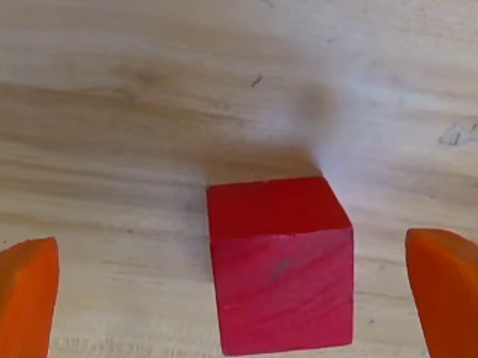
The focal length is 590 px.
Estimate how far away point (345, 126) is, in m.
0.191
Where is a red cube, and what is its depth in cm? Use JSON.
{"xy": [282, 237], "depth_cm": 16.0}
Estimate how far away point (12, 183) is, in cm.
19.7
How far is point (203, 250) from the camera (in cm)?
20.9
